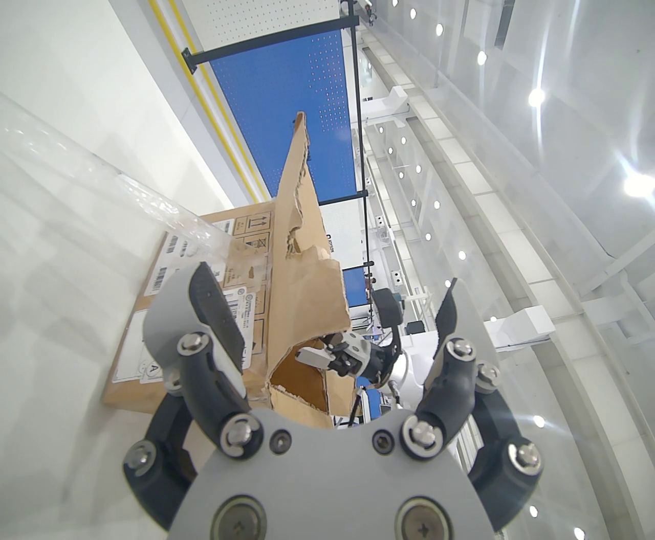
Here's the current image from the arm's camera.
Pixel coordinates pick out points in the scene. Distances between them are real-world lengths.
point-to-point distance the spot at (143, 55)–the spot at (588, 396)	637cm
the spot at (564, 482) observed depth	385cm
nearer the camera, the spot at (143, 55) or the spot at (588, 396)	the spot at (143, 55)
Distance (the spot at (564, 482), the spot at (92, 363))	684cm
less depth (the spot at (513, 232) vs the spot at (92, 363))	the spot at (92, 363)
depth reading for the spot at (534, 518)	432cm
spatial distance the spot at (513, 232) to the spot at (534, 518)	595cm
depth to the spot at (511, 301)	519cm
